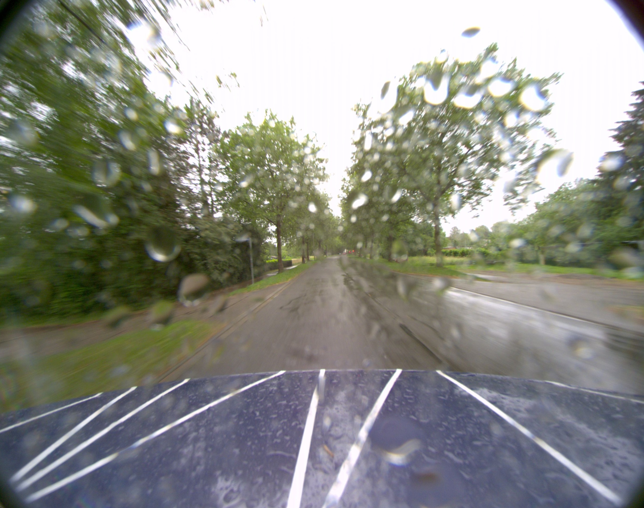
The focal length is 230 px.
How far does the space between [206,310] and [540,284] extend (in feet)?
56.9

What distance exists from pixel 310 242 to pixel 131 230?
1816 inches

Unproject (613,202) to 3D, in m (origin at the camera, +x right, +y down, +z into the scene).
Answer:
(34.49, -6.46, 26.87)

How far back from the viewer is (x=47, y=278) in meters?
10.8

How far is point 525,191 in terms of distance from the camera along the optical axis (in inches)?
671

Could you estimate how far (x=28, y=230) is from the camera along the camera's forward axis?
9.41m

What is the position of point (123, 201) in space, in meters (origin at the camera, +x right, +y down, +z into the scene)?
(-11.25, -3.11, 12.73)

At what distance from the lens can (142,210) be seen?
13.5 metres

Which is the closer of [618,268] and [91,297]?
[91,297]

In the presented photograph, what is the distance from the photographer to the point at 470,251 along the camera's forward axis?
4226 centimetres

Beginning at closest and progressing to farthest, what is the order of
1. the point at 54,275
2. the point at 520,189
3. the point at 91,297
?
1. the point at 54,275
2. the point at 91,297
3. the point at 520,189

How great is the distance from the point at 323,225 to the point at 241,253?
1675 cm

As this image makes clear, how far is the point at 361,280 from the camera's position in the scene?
13.7m

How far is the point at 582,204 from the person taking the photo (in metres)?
33.5

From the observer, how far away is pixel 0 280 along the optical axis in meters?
12.4

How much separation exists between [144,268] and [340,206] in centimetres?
3824

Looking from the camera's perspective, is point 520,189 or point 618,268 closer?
point 520,189

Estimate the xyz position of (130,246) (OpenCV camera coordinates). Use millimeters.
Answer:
(-11155, -553, 13067)

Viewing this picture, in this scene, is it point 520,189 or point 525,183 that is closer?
point 525,183

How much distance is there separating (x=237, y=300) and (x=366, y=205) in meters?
24.5

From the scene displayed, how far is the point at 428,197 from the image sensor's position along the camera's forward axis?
18019mm

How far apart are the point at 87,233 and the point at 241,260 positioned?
40.6ft

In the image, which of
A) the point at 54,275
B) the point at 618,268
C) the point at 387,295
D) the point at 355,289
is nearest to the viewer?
the point at 387,295
